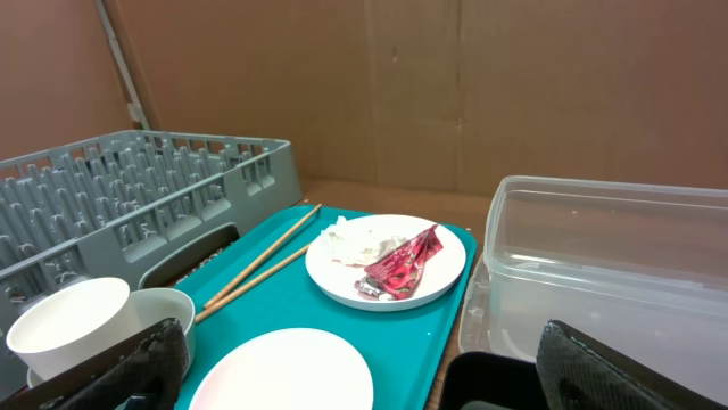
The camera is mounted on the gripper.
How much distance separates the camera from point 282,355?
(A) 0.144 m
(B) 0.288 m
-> (B) 0.288 m
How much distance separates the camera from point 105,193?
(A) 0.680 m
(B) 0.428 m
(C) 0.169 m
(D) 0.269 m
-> (A) 0.680 m
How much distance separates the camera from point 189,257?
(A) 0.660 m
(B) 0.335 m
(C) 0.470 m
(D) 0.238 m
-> (C) 0.470 m
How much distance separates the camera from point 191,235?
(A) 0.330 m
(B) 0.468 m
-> (B) 0.468 m
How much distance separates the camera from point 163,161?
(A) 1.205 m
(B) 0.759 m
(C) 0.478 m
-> (B) 0.759 m
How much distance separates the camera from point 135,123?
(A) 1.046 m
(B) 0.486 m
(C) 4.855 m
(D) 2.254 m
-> (A) 1.046 m
